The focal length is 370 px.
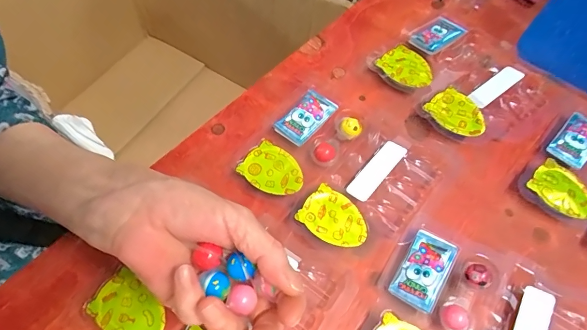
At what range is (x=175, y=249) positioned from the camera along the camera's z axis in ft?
0.679

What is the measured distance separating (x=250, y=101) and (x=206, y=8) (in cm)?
42.9

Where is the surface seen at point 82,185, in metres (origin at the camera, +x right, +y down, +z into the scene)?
(-0.128, 0.013, 0.223)

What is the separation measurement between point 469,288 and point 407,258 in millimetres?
47

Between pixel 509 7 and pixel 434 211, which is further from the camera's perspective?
pixel 509 7

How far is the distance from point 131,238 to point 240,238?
0.195ft

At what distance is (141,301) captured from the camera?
0.803ft

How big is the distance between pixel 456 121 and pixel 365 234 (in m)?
0.142

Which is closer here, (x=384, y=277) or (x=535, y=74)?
(x=384, y=277)

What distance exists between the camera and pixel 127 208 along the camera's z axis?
0.672ft

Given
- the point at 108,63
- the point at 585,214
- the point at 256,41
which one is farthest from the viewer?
the point at 108,63

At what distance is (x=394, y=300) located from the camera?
269 millimetres

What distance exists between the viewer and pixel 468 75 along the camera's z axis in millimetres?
384

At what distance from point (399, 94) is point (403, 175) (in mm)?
87

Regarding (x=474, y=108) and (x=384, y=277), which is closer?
(x=384, y=277)

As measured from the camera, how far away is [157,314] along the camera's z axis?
241 millimetres

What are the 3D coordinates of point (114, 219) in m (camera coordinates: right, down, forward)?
(-0.100, 0.031, 0.203)

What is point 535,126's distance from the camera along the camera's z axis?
0.354 metres

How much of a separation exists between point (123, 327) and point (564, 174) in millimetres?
362

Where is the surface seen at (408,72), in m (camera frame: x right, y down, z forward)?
(0.110, -0.088, 0.357)

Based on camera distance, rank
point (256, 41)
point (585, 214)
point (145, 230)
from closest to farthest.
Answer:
point (145, 230), point (585, 214), point (256, 41)

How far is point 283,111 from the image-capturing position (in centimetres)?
34.6

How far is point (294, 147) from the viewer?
31.9 cm
